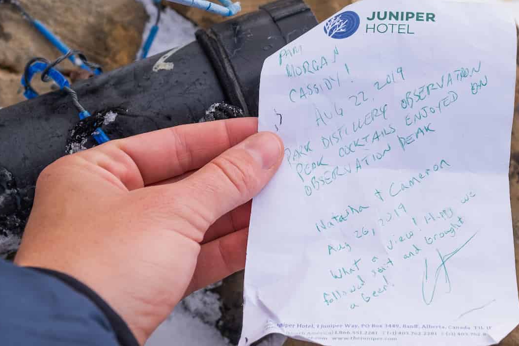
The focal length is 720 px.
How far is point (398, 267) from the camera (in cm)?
34.4
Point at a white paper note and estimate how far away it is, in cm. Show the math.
Position in the image: (388, 180)
Endpoints: (359, 345), (418, 0)
Size in pixels = √((418 − 359)² + (345 − 0)²) = 350 px
Physical size ≈ 17.1 cm
Distance from the camera = focal length × physical size ÷ size in pixels = 720 × 17.1 ÷ 350 = 35.2 cm
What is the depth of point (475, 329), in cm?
33.1
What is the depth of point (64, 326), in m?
0.26
